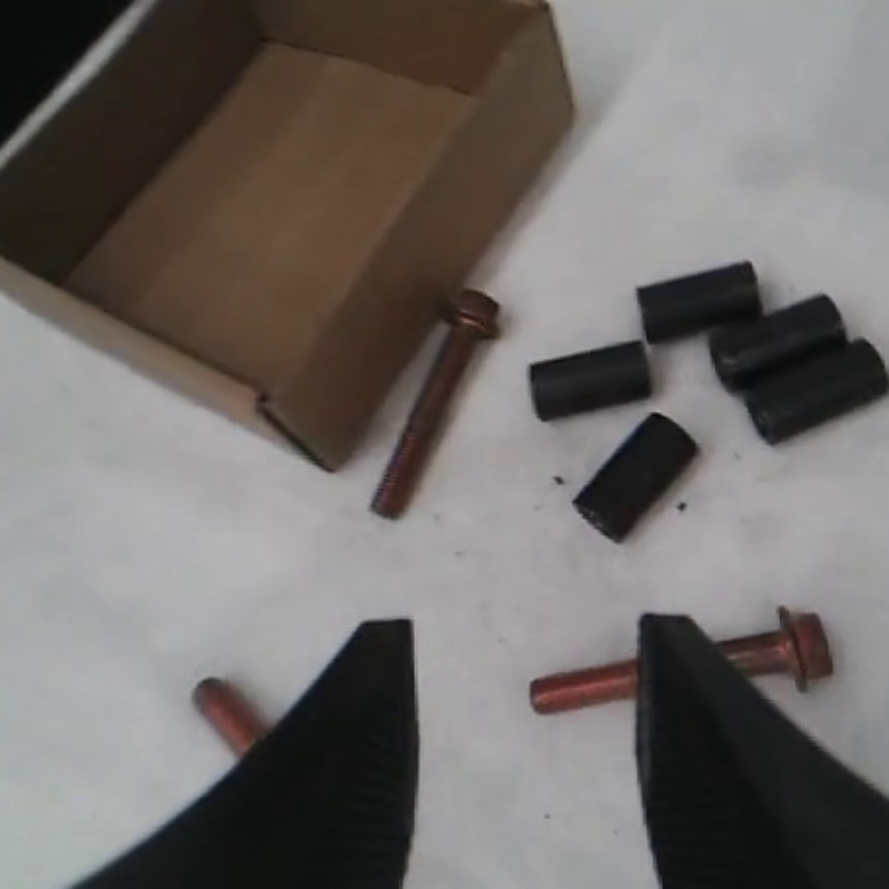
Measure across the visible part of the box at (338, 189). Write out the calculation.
Real size ~ 15.2 cm
Edge pixels: (119, 47), (470, 274)
Size in the image = sqrt((470 - 119)**2 + (274 - 47)**2) = 418 px
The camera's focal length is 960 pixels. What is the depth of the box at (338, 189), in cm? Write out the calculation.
Distance = focal length * real size / size in the image = 960 * 15.2 / 418 = 34.9 cm
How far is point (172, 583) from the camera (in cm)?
30.3
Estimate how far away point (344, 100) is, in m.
0.39
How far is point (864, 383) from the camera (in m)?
0.26
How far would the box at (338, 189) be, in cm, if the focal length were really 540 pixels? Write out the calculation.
Distance = focal length * real size / size in the image = 540 * 15.2 / 418 = 19.6 cm
